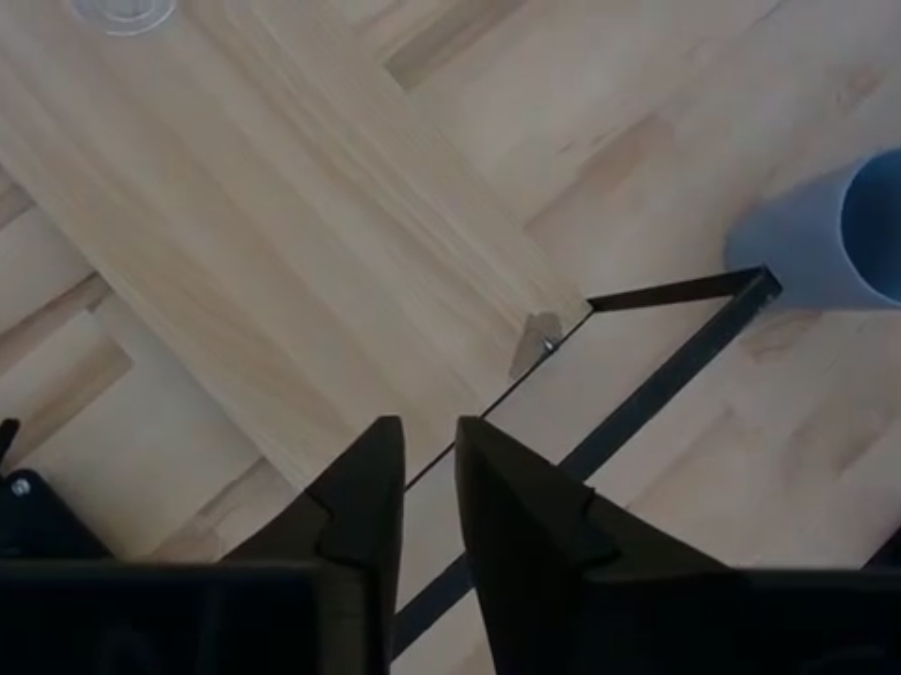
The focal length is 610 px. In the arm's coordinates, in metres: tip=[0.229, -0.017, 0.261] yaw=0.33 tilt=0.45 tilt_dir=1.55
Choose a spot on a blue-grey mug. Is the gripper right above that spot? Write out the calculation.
Blue-grey mug: pixel (862, 240)
Going straight down, the gripper lands at: (328, 409)
Error right in the image ≈ 0.342 m
Error up in the image ≈ 0.104 m
Image right, in the arm's axes = (cos(yaw), sin(yaw)) = (cos(0.33), sin(0.33)) = (0.946, 0.324)
Image up, in the arm's axes = (-sin(yaw), cos(yaw)) = (-0.324, 0.946)
Move = error right × image right + error up × image up = 0.342 × (0.946, 0.324) + 0.104 × (-0.324, 0.946) = (0.290, 0.209) m
Goal = tip + move = (0.229, -0.017) + (0.290, 0.209) = (0.519, 0.192) m
Length of the move = √(0.290² + 0.209²) = 0.357 m
Lined up (within 0.02 m)? 0.357 ≥ 0.02, so no
